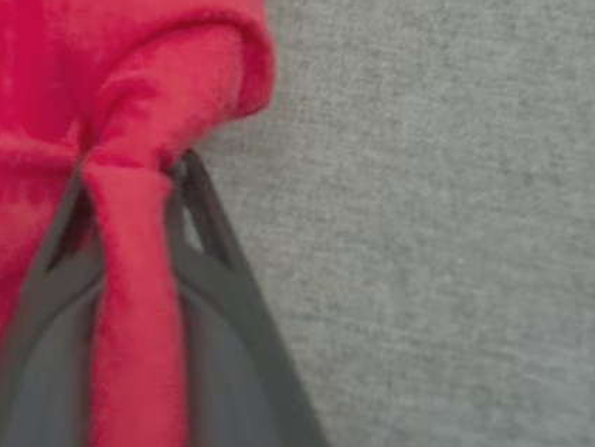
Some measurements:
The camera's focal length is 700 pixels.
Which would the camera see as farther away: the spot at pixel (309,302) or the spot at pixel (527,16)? The spot at pixel (527,16)
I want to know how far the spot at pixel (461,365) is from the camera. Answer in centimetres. 11.7cm
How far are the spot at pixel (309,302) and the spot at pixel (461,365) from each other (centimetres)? 2.3cm
